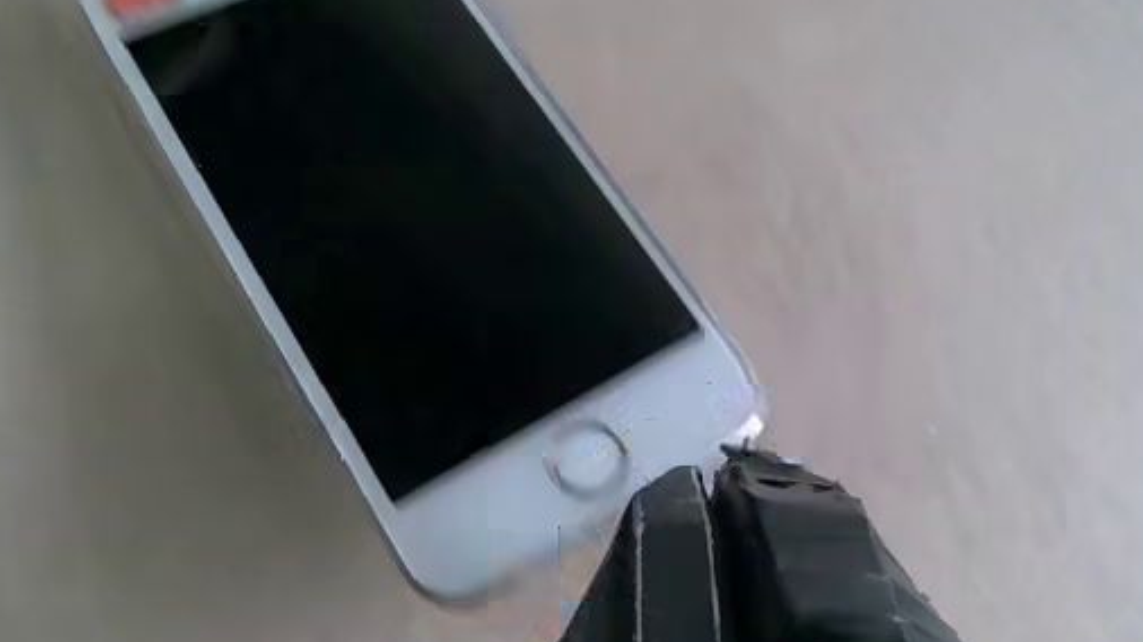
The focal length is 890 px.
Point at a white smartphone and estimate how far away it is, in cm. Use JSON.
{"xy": [504, 353], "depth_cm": 12.5}
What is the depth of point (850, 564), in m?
0.07
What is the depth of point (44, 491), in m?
0.12
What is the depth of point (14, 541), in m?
0.12
